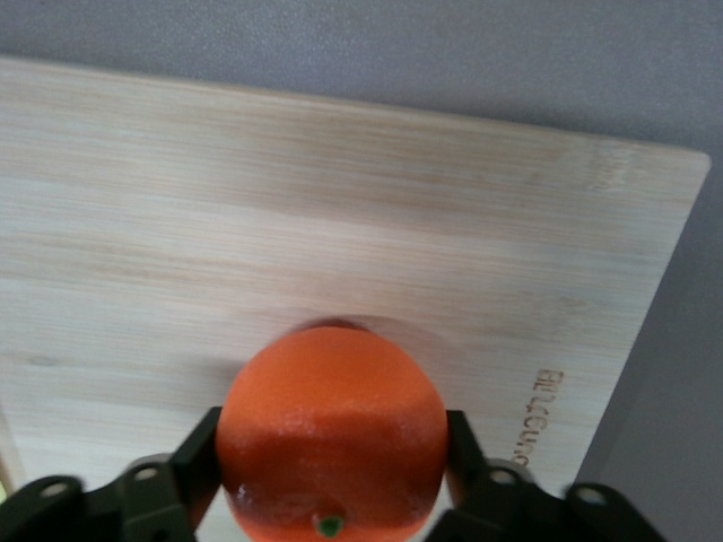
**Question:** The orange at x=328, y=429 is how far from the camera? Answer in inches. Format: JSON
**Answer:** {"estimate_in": 4.6}

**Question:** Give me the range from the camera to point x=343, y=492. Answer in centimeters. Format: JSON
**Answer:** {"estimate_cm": 11.7}

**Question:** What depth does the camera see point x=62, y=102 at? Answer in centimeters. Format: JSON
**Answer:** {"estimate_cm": 13.3}

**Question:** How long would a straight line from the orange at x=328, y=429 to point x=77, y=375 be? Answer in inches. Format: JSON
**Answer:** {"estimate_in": 4.6}

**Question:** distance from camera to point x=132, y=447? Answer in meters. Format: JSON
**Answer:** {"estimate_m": 0.185}

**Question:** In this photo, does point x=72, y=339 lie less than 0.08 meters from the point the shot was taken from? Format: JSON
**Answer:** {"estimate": false}

